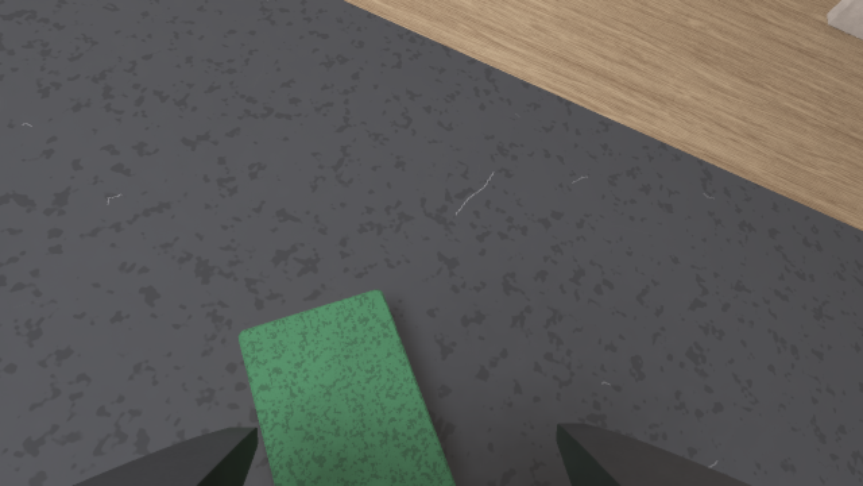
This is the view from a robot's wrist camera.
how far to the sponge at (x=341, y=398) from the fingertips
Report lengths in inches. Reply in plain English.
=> The separation between the fingertips and the sponge at (x=341, y=398) measures 3.3in.
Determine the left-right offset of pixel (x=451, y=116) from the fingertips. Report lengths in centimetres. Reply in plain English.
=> In the left-right direction, pixel (x=451, y=116) is displaced from the claw by 2.9cm to the right.
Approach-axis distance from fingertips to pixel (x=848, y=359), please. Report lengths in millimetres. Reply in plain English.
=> In the pointing direction, the distance still to close between the jaws and pixel (x=848, y=359) is 160mm.
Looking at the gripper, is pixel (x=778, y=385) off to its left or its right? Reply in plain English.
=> Relative to the end effector, pixel (x=778, y=385) falls on the right.
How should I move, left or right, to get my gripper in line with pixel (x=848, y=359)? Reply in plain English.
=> The lateral correction needed for pixel (x=848, y=359) is to the right.
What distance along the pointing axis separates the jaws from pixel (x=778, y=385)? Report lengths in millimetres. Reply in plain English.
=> Looking down the gripper's axis, the fingertips are behind pixel (x=778, y=385) by 143mm.
